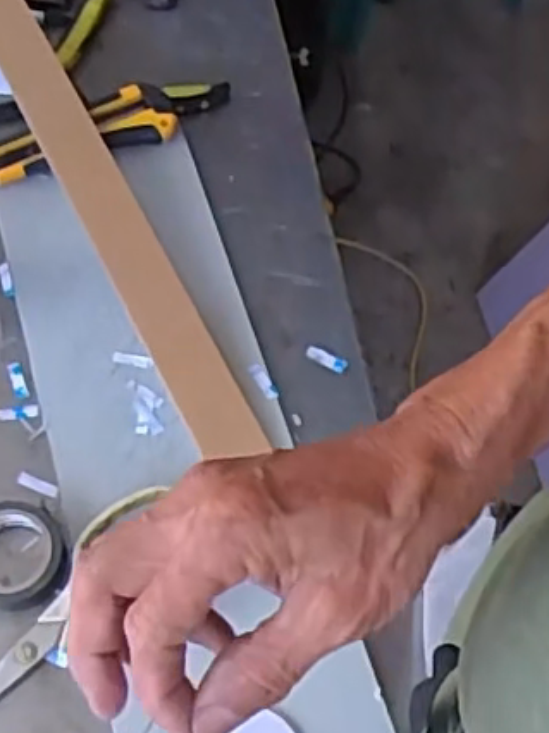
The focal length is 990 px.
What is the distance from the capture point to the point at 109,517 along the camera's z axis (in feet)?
1.768

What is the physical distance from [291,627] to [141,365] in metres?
0.315

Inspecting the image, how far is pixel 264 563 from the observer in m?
0.306

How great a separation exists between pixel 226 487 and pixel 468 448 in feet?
0.267

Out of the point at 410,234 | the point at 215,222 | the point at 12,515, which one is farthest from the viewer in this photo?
the point at 410,234

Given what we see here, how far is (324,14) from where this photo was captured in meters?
1.818

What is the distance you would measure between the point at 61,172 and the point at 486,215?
109.6 cm

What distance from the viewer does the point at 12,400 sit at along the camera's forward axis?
591mm

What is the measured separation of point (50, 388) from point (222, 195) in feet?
0.609

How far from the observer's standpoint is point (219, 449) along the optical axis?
0.579m

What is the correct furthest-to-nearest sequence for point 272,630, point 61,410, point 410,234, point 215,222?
1. point 410,234
2. point 215,222
3. point 61,410
4. point 272,630

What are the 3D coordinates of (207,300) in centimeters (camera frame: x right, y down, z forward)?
(-4.3, -4.1, 63.2)

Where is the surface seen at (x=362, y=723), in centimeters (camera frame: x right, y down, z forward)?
(4.5, 18.4, 50.1)

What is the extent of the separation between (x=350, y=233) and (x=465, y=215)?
19.6 cm

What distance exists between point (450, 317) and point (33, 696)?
3.746 ft

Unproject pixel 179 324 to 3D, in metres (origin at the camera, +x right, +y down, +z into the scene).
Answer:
(-0.059, -0.026, 0.615)

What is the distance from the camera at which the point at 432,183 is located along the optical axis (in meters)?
1.683

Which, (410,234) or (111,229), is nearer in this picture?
(111,229)

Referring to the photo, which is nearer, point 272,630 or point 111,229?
point 272,630

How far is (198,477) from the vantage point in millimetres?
328

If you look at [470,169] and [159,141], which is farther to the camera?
[470,169]

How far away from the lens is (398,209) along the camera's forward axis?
1.625 m

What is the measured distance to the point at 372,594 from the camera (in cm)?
31.2
